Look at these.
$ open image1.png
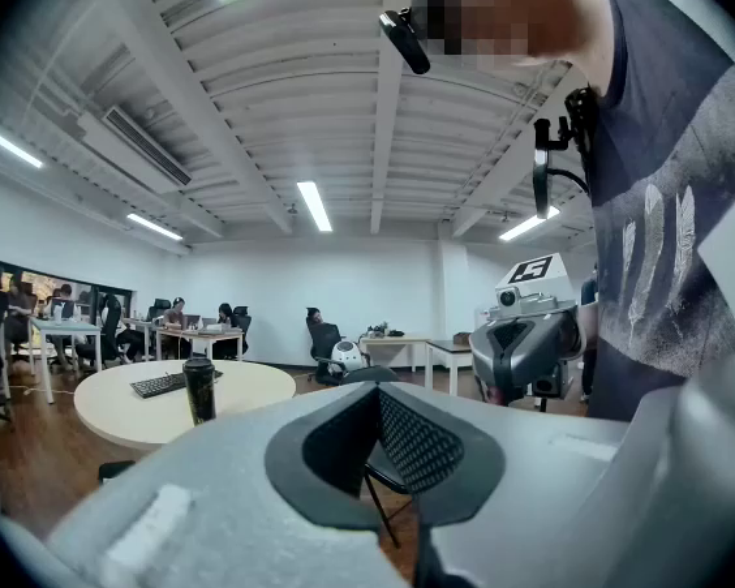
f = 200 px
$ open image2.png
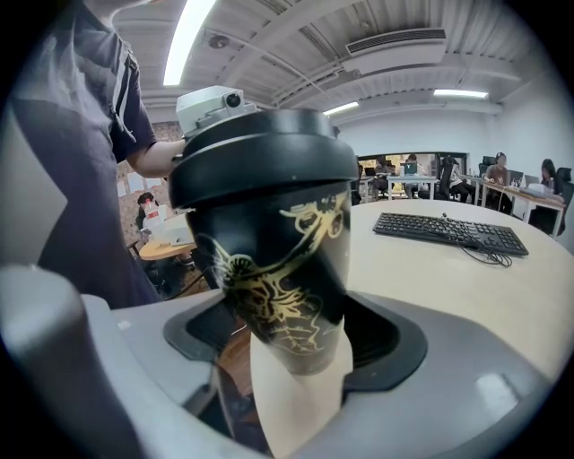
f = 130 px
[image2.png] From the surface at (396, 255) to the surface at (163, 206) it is 8 feet.
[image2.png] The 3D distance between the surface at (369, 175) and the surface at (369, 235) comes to 12 feet.
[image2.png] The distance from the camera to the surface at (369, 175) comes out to 10 feet.
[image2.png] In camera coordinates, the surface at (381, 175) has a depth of 10 feet.
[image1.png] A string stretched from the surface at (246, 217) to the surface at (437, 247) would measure 13 feet.
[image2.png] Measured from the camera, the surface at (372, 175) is 10 feet away.
